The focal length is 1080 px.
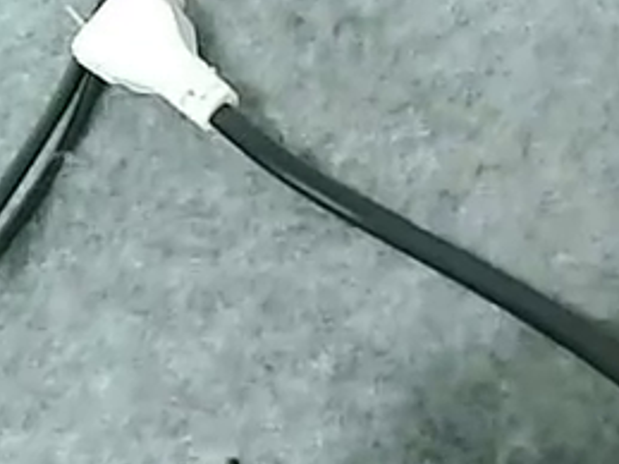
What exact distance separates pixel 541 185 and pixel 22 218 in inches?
3.71

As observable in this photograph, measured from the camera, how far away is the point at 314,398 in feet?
0.541

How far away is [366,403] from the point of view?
16.2cm

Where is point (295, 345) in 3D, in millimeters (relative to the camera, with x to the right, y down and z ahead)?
(-2, 18, 170)

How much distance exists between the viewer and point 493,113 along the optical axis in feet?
0.568

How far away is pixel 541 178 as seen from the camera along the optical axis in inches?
6.52

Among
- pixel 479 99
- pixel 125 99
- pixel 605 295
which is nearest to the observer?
pixel 605 295

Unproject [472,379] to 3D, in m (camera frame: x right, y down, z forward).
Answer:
(0.024, 0.022, 0.157)

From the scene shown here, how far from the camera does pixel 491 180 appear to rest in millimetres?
169

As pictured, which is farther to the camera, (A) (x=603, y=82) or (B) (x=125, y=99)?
(B) (x=125, y=99)

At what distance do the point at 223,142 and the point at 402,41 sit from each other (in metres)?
0.035

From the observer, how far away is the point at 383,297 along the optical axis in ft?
0.548

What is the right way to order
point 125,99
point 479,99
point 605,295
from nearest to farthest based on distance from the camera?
point 605,295 < point 479,99 < point 125,99

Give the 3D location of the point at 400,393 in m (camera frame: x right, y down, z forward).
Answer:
(0.014, 0.024, 0.160)

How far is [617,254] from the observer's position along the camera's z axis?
0.512 feet

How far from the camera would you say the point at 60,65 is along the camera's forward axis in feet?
0.701

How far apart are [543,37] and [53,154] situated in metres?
0.091

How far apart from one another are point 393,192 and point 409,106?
16 mm

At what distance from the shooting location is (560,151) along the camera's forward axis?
0.166 meters

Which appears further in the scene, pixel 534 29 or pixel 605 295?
pixel 534 29

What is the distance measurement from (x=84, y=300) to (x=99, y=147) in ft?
0.099

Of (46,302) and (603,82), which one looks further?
(46,302)

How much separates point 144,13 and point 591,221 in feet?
0.282
